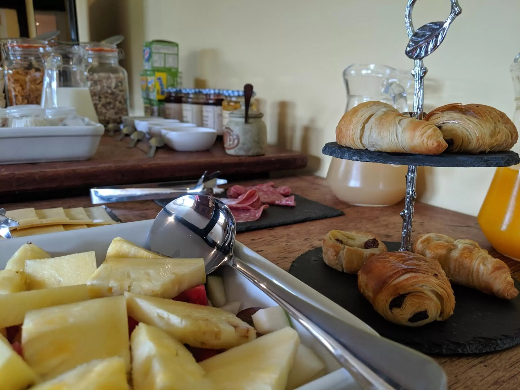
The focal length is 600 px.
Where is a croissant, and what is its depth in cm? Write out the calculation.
Position in the image: (388, 130)
Edges: (338, 123), (447, 144)
Size in the image = sqrt((447 - 338)^2 + (144 - 123)^2) = 111 px
True size ≈ 10.2 cm
Depth = focal length * true size / size in the image = 600 * 10.2 / 111 = 55.1 cm
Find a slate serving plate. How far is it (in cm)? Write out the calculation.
Position in the image: (284, 214)
Edges: (161, 206), (343, 212)
Size in the image = sqrt((343 - 161)^2 + (212 - 206)^2) = 182 px
True size ≈ 24.8 cm
Depth = focal length * true size / size in the image = 600 * 24.8 / 182 = 81.8 cm
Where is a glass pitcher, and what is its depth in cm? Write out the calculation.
Position in the image: (365, 173)
Edges: (364, 205), (379, 65)
Size in the image = sqrt((379 - 364)^2 + (205 - 65)^2) = 141 px
True size ≈ 20.4 cm
Depth = focal length * true size / size in the image = 600 * 20.4 / 141 = 86.8 cm
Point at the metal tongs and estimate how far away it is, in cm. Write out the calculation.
Position in the image: (158, 190)
Edges: (90, 196), (226, 183)
Size in the image = sqrt((226 - 90)^2 + (196 - 183)^2) = 137 px
True size ≈ 20.0 cm
Depth = focal length * true size / size in the image = 600 * 20.0 / 137 = 87.6 cm
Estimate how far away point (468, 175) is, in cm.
82.0
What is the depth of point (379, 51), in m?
0.922
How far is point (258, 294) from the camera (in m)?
0.480
